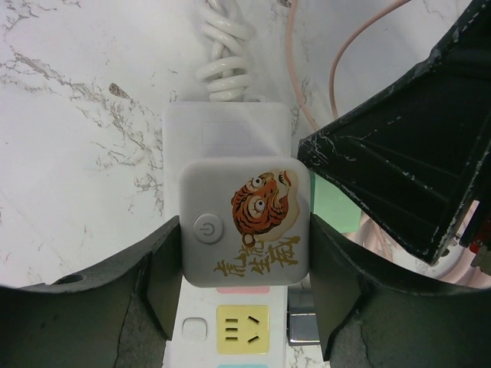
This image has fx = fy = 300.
Input: gripper has to go right for the green block?
Output: Yes.
Input: How far forward, along the gripper's axis, is the green block from the tips of the jaws? Roughly is fine.
Output: Approximately 3 cm.
